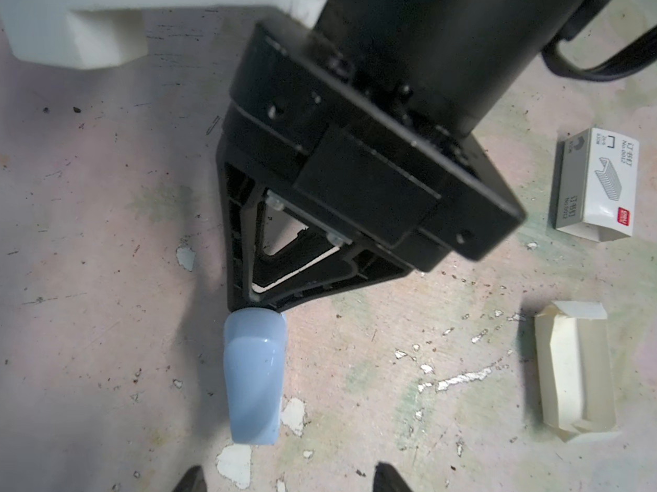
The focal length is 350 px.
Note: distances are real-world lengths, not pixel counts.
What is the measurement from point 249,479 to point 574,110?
27.7 centimetres

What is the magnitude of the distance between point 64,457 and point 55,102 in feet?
0.56

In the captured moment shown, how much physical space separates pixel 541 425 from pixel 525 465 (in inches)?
0.86

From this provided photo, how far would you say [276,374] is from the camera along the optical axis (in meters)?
0.14

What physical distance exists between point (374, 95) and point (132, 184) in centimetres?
15.3

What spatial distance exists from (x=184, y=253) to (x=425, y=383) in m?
0.14

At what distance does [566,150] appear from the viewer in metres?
0.23

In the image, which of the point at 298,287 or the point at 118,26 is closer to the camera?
the point at 118,26

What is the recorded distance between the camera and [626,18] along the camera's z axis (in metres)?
0.27

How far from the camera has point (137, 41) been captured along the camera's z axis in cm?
10.2

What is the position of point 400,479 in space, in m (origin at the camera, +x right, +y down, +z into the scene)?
(0.017, 0.054, 0.085)

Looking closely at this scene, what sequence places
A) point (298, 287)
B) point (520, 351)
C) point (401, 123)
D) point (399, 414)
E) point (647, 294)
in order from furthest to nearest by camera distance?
point (647, 294), point (520, 351), point (399, 414), point (298, 287), point (401, 123)

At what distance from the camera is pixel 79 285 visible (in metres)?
0.16

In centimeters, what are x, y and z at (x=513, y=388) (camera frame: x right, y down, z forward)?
(10.0, 7.4, 20.0)

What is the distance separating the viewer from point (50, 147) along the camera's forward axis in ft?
0.57

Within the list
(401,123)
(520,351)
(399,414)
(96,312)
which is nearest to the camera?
(401,123)

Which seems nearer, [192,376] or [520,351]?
[192,376]

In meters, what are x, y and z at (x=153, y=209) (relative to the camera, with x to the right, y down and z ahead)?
(-0.094, -0.018, 0.179)

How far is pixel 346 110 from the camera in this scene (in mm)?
74

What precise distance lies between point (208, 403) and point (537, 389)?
0.584 feet

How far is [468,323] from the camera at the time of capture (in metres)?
0.20

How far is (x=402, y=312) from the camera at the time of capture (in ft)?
0.64

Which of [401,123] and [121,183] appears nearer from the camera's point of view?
[401,123]
